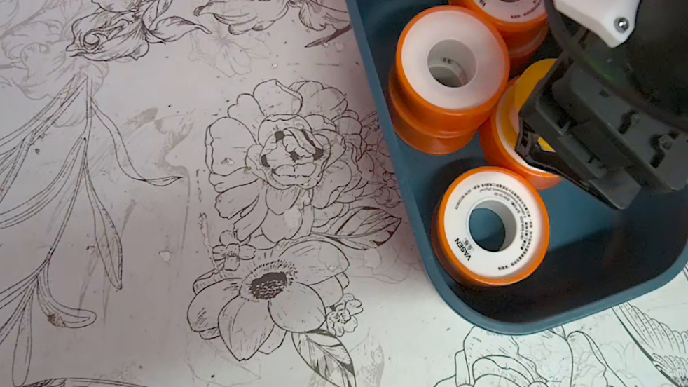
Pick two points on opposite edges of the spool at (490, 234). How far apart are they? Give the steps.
Physical span ≈ 6.9 cm
Opposite edges: (490, 167), (490, 286)
Span in pixels = 286 - 167 = 119 px
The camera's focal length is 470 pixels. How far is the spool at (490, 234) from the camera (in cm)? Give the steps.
Distance from the camera = focal length · physical span / span in pixels = 470 · 6.9 / 119 = 27.3 cm
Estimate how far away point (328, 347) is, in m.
0.290
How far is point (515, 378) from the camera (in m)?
0.296
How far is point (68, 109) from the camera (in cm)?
31.2
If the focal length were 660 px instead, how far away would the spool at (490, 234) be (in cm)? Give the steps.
Distance from the camera = focal length · physical span / span in pixels = 660 · 6.9 / 119 = 38.3 cm
